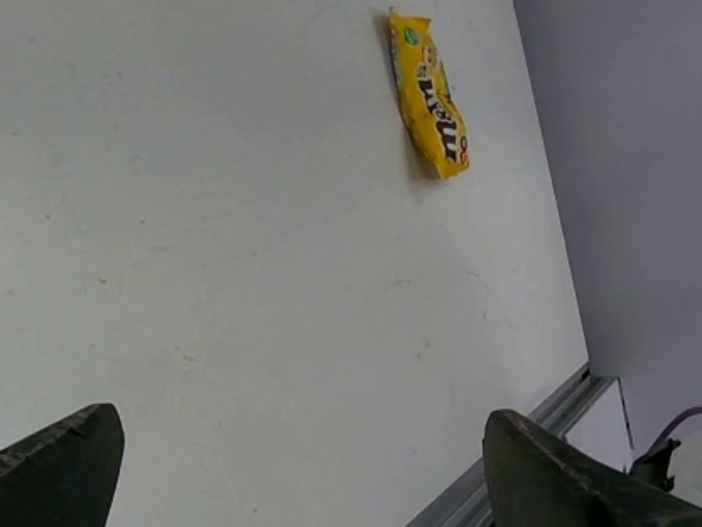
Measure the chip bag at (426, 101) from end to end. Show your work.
Physical size ≈ 12.3 cm
Endpoints: (397, 14), (452, 175)
Apparent size = √((452 − 397)² + (175 − 14)²) = 170 px
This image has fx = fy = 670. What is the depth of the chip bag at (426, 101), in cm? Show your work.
Distance from the camera = focal length × physical size / apparent size = 670 × 12.3 / 170 = 48.5 cm
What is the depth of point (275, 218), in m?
0.38
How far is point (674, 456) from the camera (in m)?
0.49
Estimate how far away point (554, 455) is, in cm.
11.0
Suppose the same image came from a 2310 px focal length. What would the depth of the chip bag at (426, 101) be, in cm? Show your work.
Distance from the camera = focal length × physical size / apparent size = 2310 × 12.3 / 170 = 167.1 cm
